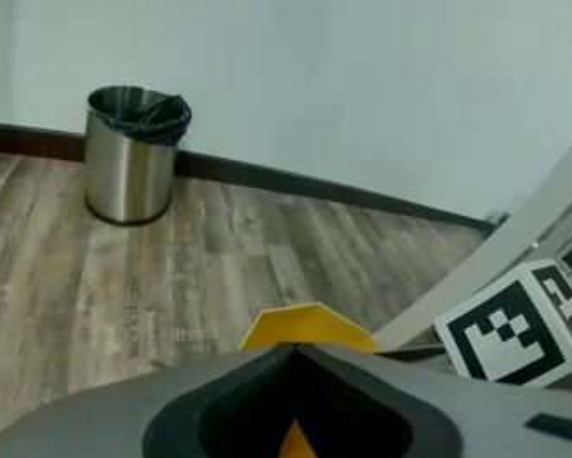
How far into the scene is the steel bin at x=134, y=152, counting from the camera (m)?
I'd estimate 0.517 m.

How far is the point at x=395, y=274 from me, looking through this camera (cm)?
Roughly 102.9 cm from the viewpoint.

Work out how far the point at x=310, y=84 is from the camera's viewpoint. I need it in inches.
About 31.2 in.

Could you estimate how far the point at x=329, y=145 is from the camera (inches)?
39.2 in.

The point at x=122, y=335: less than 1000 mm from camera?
yes

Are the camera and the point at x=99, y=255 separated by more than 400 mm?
yes

